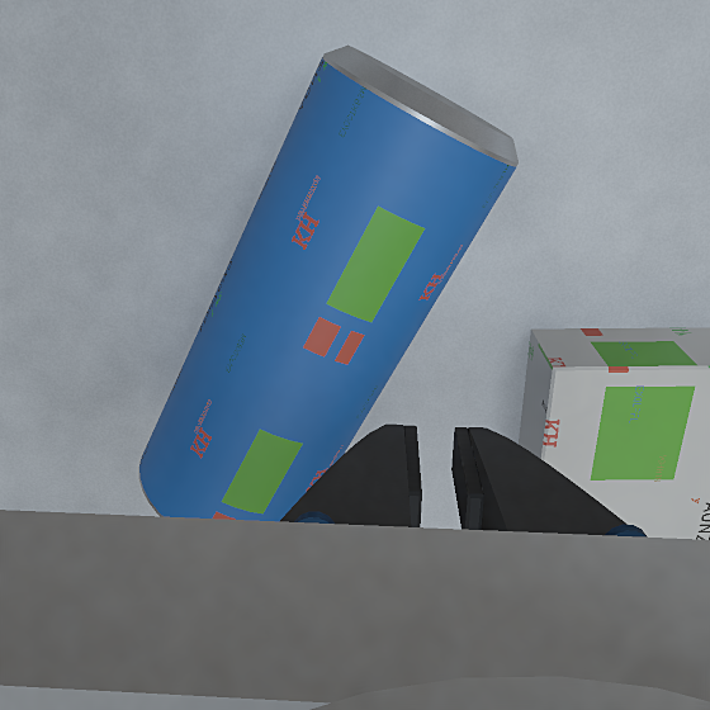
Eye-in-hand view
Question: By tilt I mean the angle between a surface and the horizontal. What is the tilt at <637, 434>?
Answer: ~0°

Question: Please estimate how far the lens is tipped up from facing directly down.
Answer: ~26°

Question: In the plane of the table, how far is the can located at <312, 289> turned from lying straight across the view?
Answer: ~63°

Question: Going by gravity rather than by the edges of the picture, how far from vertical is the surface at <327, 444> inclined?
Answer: ~51°

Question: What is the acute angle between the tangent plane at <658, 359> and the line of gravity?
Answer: ~0°

